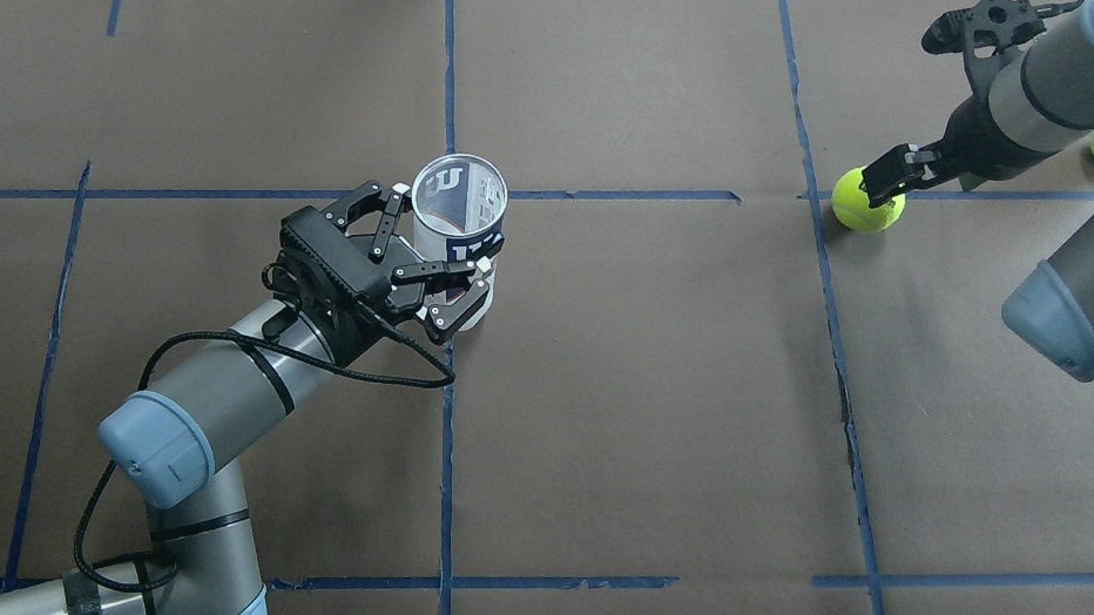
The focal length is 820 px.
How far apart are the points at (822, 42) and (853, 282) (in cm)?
30.8
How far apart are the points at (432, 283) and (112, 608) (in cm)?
32.9
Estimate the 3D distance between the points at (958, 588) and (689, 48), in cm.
63.2
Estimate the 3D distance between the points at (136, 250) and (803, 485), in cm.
71.5
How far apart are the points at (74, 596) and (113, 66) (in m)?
0.620
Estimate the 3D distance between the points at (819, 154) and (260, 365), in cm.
67.9
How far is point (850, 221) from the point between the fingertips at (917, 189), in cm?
8.4
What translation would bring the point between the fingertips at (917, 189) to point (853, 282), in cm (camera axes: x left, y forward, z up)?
2.7, 7.1, -8.8
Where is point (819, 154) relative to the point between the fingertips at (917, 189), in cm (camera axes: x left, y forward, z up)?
3.8, 13.0, 5.6
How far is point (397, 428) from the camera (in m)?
0.807
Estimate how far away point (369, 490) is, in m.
0.787
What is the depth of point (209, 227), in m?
0.884
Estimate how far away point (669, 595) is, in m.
0.757
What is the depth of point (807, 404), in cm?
81.9
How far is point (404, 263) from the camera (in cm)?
64.3
